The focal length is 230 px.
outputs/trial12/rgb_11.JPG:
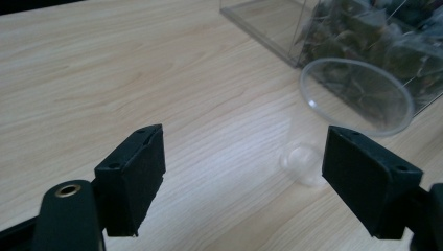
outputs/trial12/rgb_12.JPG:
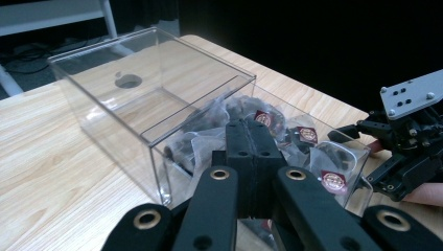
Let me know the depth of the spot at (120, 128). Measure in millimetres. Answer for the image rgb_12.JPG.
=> ~206 mm.
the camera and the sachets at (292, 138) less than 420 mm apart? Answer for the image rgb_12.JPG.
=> Yep.
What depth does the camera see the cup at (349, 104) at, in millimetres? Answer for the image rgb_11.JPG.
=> ~185 mm.
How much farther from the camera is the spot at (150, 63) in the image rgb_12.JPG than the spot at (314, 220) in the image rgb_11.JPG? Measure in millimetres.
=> 186 mm.
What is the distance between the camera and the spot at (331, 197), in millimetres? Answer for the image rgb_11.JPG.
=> ~195 mm.
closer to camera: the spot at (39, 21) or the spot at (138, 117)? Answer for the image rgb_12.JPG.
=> The spot at (138, 117).
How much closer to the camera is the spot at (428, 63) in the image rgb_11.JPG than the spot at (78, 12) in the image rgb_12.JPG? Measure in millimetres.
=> 1305 mm.
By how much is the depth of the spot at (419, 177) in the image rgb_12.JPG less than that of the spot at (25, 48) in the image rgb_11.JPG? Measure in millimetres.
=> 64 mm.
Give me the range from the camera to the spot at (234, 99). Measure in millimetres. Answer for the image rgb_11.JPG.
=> ~263 mm.
